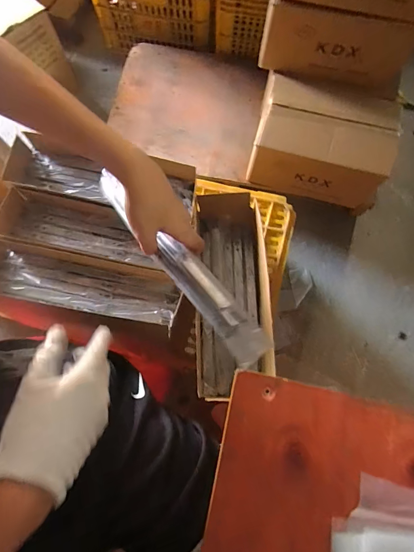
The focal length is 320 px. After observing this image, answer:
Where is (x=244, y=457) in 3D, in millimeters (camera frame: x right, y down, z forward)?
(31, 152, 271)

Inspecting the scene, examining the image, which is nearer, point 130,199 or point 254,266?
point 130,199

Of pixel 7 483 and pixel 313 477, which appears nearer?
pixel 7 483

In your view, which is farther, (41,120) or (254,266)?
(254,266)

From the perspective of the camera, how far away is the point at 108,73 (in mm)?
1187

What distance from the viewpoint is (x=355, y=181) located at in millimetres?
784

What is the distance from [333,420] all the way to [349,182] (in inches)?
26.64

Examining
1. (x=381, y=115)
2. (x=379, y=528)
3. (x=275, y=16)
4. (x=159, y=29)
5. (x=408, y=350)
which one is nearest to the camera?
(x=379, y=528)

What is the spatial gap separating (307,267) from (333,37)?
22.76 inches

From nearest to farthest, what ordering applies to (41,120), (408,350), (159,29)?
(41,120) < (408,350) < (159,29)

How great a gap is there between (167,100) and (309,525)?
1.084 m

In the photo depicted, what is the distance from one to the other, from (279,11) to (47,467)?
853 mm

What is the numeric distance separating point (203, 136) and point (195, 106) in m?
0.106

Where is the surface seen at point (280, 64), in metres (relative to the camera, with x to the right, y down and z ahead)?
(0.180, -0.522, 0.780)

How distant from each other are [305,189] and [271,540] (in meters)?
0.796

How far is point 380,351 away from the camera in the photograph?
0.915 metres

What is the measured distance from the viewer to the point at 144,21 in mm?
1034

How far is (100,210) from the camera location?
0.560 m

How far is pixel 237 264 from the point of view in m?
0.591

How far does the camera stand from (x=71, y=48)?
122.5 cm

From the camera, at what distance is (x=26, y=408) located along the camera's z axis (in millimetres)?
257

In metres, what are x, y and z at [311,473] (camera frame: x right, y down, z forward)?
(0.085, 0.161, 0.266)

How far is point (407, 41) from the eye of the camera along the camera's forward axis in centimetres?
66.4
